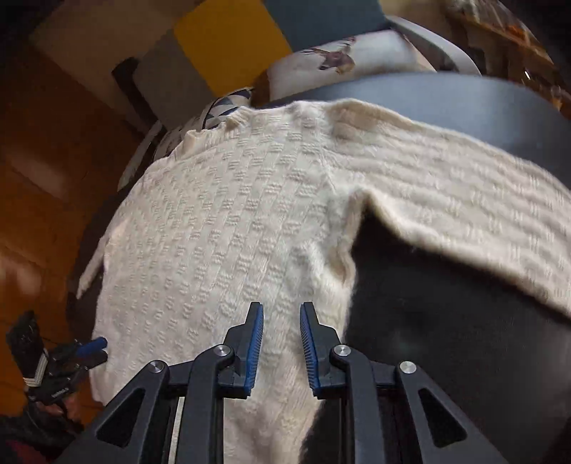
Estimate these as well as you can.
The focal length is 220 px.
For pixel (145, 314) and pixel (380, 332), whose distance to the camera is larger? Farther: pixel (145, 314)
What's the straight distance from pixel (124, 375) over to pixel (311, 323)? Straight line: 10.2 in.
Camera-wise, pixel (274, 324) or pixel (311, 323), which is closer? Pixel (311, 323), it seems.
